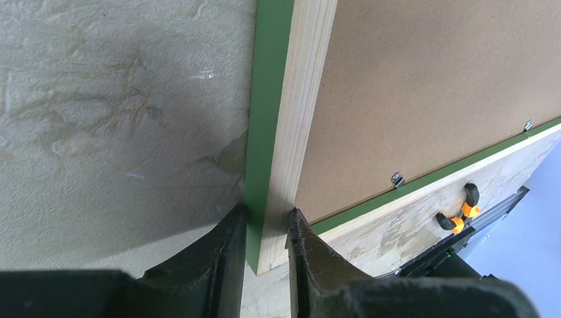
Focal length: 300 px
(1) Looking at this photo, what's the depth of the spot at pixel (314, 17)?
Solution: ~9.4 centimeters
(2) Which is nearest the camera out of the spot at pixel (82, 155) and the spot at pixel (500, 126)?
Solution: the spot at pixel (82, 155)
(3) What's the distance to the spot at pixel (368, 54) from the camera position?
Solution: ~13.2 centimeters
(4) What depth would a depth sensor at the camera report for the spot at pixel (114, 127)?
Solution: ~9.3 centimeters
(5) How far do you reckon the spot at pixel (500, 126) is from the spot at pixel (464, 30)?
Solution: ~16.4 centimeters
